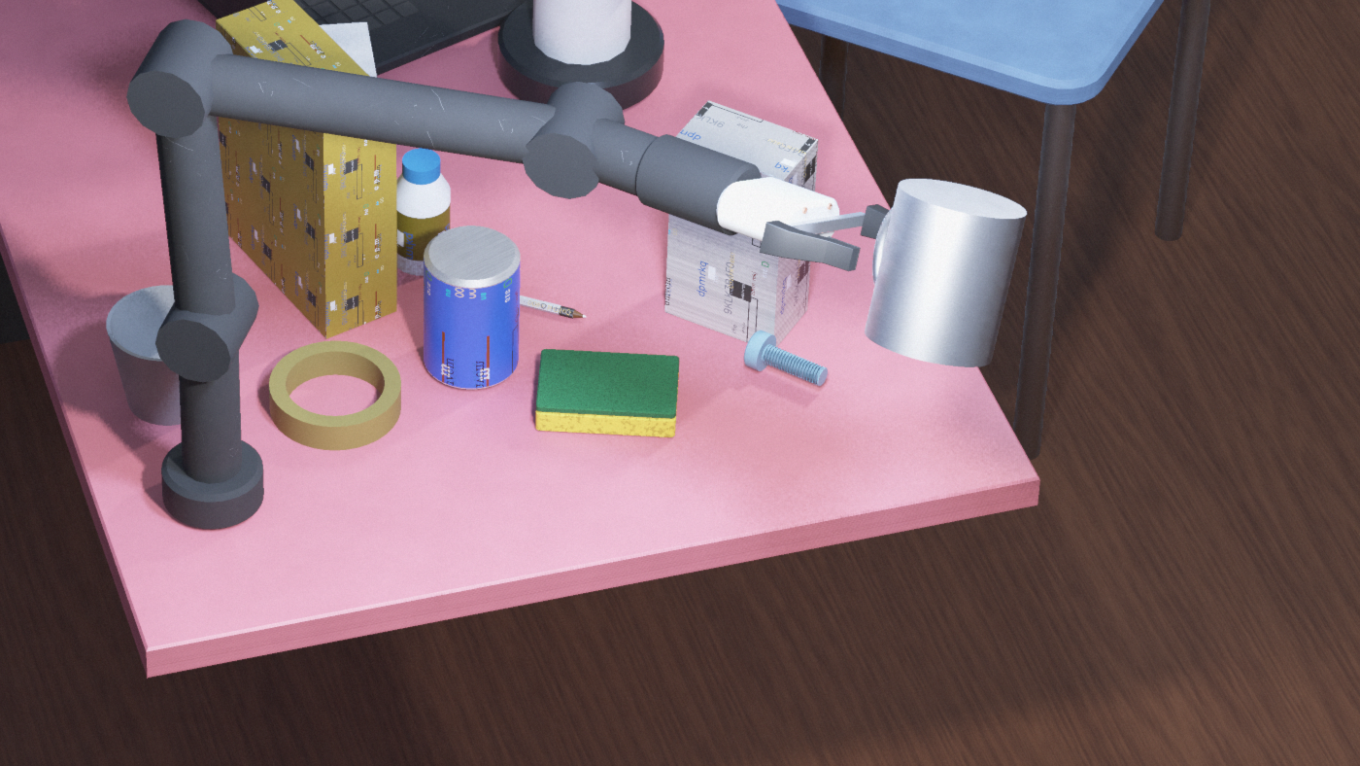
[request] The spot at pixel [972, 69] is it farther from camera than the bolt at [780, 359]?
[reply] Yes.
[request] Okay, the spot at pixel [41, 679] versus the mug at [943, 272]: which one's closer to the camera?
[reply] The mug at [943, 272].
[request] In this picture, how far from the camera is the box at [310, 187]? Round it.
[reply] 4.0 m.
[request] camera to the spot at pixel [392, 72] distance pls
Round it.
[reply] 4.3 m.
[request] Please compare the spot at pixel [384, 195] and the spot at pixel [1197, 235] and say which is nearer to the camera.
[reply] The spot at pixel [384, 195].
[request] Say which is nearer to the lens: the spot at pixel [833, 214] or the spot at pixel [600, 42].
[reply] The spot at pixel [833, 214].
